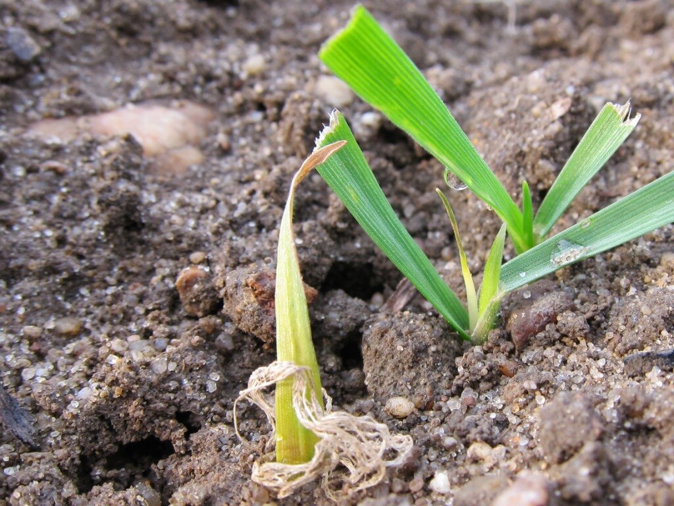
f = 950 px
Do you know how wide the green leaf blade at pixel (x=414, y=107) is? -> 0.6 cm.
Depth comparison between the root debris and the light-colored stone at pixel (x=334, y=91): which is farther? -> The light-colored stone.
Say the depth of the small pebble at pixel (x=197, y=291). -> 14.8 cm.
What is the length of the green leaf blade at pixel (x=414, y=107) at its widest or tallest, whichever is longer? -> 3.6 cm.
Width of the grass seedling at pixel (x=304, y=394) please. -> 2.3 cm.
How long does the grass seedling at pixel (x=304, y=394) measure from end to end? -> 4.3 cm.
